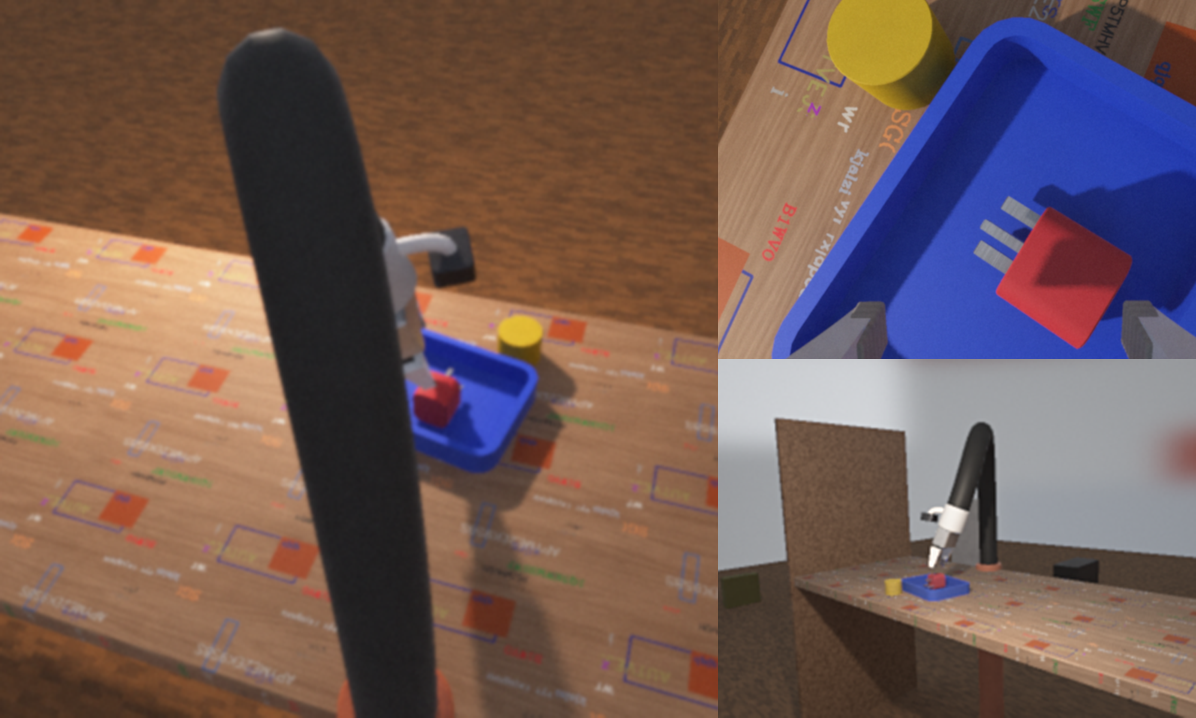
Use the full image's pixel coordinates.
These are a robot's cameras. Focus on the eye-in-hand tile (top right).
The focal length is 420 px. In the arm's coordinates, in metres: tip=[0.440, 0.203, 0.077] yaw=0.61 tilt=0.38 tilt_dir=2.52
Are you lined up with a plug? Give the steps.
Plug: at (1057, 271)
Going straight down, the gripper lands at: (1015, 303)
Offset right in the picture ~ 0.015 m
Offset up in the picture ~ 0.011 m
Picture right, in the arm's axes = (cos(yaw), sin(yaw)) = (cos(0.61), sin(0.61)) = (0.820, 0.573)
Picture up, in the arm's axes = (-sin(yaw), cos(yaw)) = (-0.573, 0.820)
Move = offset right * picture right + offset up * picture up = 0.015 * (0.820, 0.573) + 0.011 * (-0.573, 0.820) = (0.006, 0.018) m
Goal = tip + move = (0.440, 0.203) + (0.006, 0.018) = (0.446, 0.221) m
Length of the move = sqrt(0.006**2 + 0.018**2) = 0.019 m
Lined up (within 0.02 m)? 0.019 < 0.02, so yes
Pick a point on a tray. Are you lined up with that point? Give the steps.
Tray: at (1042, 154)
Going straight down, the gripper lands at: (1015, 303)
Offset right in the picture ~ 0.010 m
Offset up in the picture ~ 0.059 m
Picture right, in the arm's axes = (cos(yaw), sin(yaw)) = (cos(0.61), sin(0.61)) = (0.820, 0.573)
Picture up, in the arm's axes = (-sin(yaw), cos(yaw)) = (-0.573, 0.820)
Move = offset right * picture right + offset up * picture up = 0.010 * (0.820, 0.573) + 0.059 * (-0.573, 0.820) = (-0.026, 0.054) m
Goal = tip + move = (0.440, 0.203) + (-0.026, 0.054) = (0.414, 0.257) m
Length of the move = sqrt((-0.026)**2 + 0.054**2) = 0.060 m
Lined up (within 0.02 m)? 0.060 >= 0.02, so no
